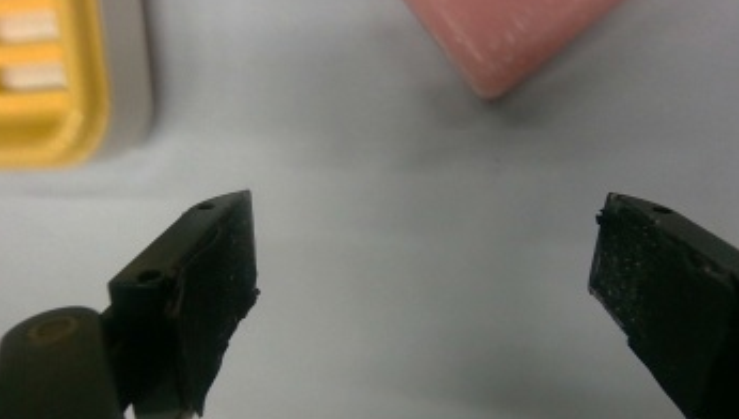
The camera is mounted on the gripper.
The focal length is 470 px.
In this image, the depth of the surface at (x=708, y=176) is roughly 0.132 meters.
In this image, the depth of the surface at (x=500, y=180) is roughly 0.145 meters.
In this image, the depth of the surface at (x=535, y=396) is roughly 0.156 meters.
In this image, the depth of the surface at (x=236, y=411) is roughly 0.184 meters.
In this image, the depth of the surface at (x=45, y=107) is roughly 0.160 meters.
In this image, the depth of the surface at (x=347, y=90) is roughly 0.150 meters.
